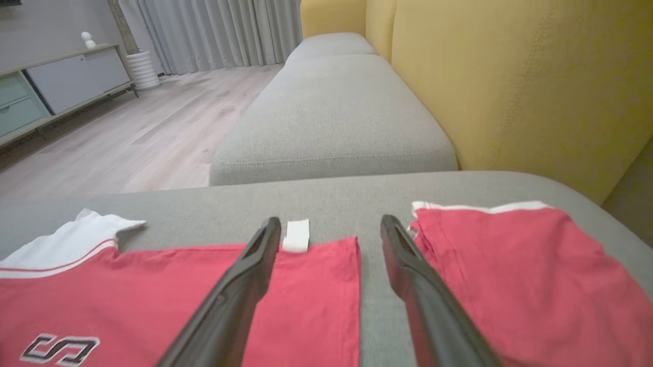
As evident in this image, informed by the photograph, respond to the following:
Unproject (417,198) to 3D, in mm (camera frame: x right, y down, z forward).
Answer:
(119, -7, 331)

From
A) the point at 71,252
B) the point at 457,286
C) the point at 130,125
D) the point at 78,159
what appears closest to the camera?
the point at 457,286

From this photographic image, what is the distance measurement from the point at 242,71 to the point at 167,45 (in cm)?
106.7

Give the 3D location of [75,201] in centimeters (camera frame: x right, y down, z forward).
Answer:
(-42.3, -0.3, 40.6)

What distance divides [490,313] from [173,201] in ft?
1.341

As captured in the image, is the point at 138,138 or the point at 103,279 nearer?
the point at 103,279

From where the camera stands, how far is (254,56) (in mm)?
3208

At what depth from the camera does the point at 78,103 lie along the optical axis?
1876 mm

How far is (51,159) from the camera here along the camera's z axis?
1.481 m

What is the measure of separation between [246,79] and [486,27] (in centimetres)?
266.4

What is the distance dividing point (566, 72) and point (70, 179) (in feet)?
6.303

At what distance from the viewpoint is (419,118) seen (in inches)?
23.42

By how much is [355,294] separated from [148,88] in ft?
11.528

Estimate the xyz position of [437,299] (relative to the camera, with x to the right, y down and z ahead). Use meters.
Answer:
(0.030, 0.026, 0.068)

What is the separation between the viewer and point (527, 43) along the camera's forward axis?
0.367 metres

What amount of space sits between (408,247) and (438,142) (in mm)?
507

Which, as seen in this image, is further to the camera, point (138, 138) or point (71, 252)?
point (138, 138)

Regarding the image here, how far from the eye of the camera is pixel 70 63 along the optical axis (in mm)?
1797

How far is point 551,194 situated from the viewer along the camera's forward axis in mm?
343

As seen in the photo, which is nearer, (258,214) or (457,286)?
(457,286)

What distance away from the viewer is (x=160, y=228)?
31.5 cm

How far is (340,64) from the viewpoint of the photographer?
1.073 m

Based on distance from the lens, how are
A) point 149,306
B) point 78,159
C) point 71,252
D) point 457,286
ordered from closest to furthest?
point 457,286 → point 149,306 → point 71,252 → point 78,159
